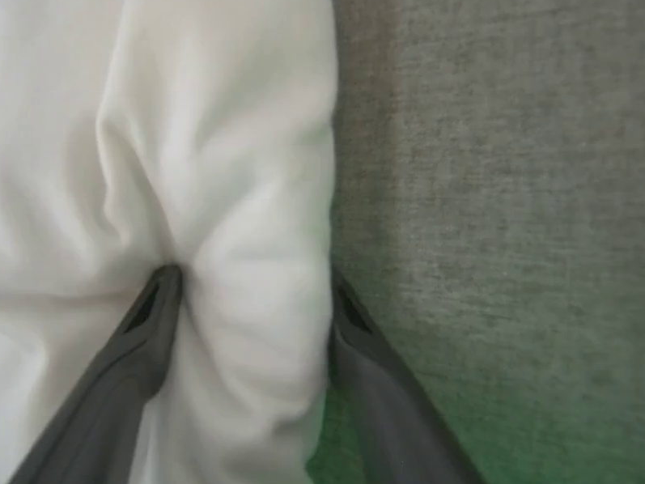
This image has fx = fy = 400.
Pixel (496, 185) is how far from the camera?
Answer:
Approximately 9.5 centimeters
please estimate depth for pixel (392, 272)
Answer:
Approximately 10.0 centimeters
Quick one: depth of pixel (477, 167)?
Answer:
Approximately 9.7 centimeters
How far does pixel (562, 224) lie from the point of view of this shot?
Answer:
Approximately 9.0 centimeters
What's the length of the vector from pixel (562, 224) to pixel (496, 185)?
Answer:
Approximately 1.5 centimeters
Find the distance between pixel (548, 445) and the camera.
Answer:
Approximately 8.8 centimeters
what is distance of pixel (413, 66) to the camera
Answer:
Approximately 10.4 centimeters
